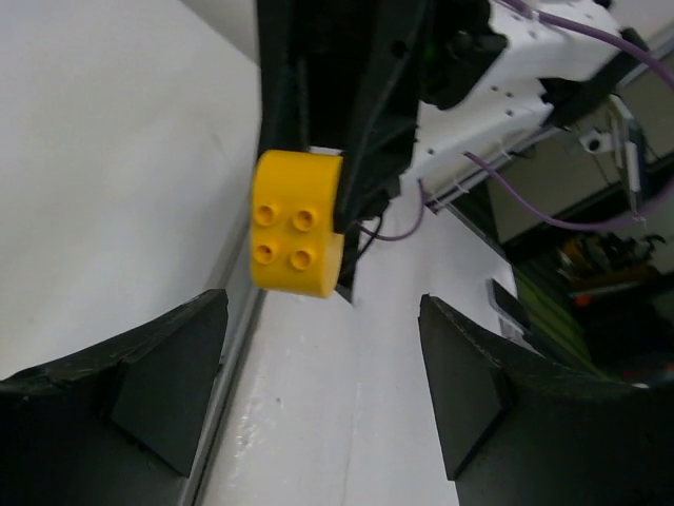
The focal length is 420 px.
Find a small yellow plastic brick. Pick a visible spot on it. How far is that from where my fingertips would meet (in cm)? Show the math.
Where the fingertips would meet: pixel (320, 303), depth ≈ 14.9 cm
Small yellow plastic brick: pixel (296, 248), depth ≈ 16.7 cm
Forward = object depth - fingertip depth = 16.7 - 14.9 = 1.8 cm
Right of the fingertips ≈ -1.0 cm
Down from the fingertips ≈ -2.0 cm
Distance = √(forward² + right² + down²) = √(1.8² + (-1.0)² + (-2.0)²) = 2.9 cm
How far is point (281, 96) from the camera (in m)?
0.184
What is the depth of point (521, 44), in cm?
34.0
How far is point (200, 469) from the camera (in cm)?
35.1
